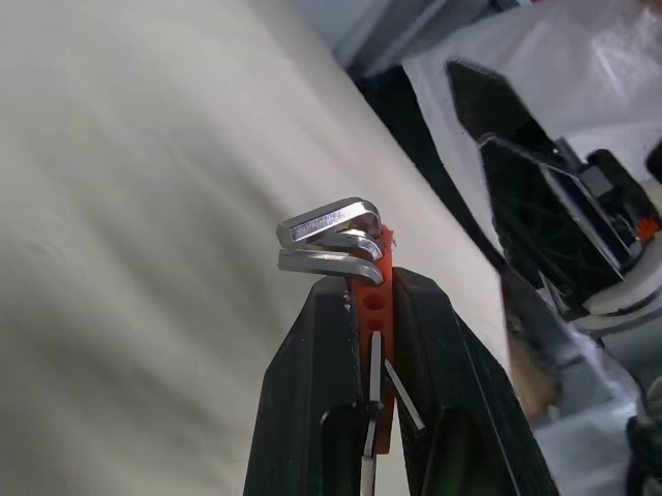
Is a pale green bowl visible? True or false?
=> false
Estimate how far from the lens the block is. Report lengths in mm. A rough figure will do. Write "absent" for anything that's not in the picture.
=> 82 millimeters
